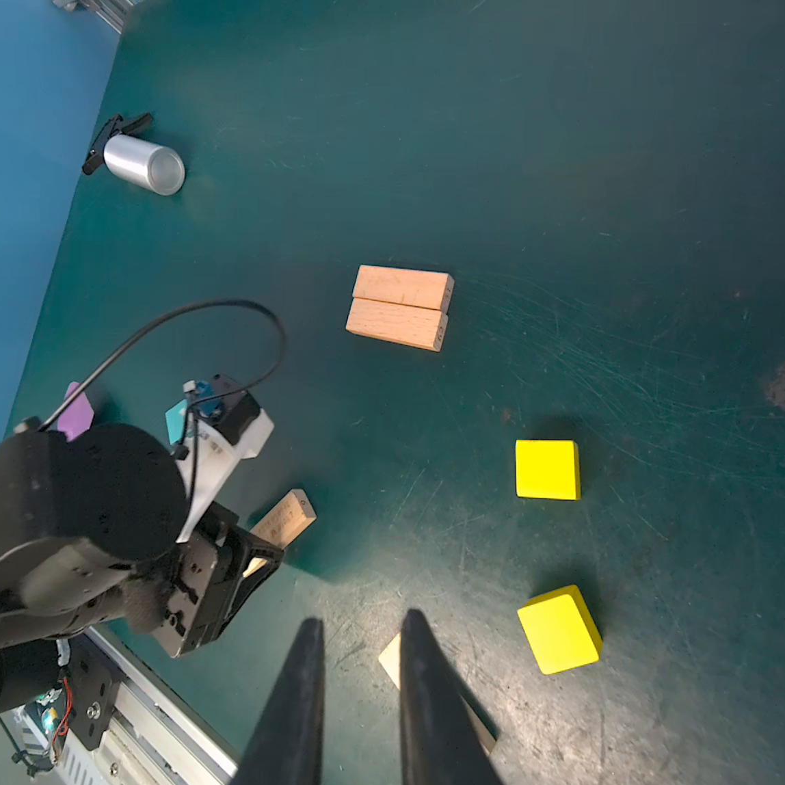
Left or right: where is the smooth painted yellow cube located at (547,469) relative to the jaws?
right
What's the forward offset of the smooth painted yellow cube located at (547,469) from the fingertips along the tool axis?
14.2 cm
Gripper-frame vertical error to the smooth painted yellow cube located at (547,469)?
down: 6.8 cm
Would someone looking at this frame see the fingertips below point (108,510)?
yes
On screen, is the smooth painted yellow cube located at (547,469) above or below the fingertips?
above
